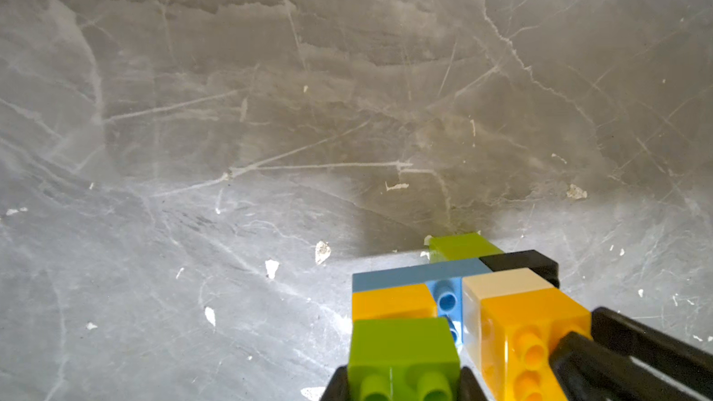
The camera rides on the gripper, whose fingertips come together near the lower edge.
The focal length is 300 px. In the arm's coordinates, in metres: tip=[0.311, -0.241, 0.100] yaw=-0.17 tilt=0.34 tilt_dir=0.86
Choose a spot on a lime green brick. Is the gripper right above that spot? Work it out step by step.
Lime green brick: at (405, 369)
Where the gripper would land: (397, 384)
Error right in the picture ≈ 0.000 m
Error up in the picture ≈ 0.013 m
Picture right, in the arm's axes = (cos(yaw), sin(yaw)) = (cos(-0.17), sin(-0.17)) = (0.986, -0.169)
Picture up, in the arm's axes = (-sin(yaw), cos(yaw)) = (0.169, 0.986)
Move = error right * picture right + error up * picture up = 0.000 * (0.986, -0.169) + 0.013 * (0.169, 0.986) = (0.002, 0.013) m
Target = tip + move = (0.311, -0.241) + (0.002, 0.013) = (0.313, -0.228) m
Distance to move = sqrt(0.002^2 + 0.013^2) = 0.013 m
Lined up (within 0.02 m)? 0.013 < 0.02, so yes
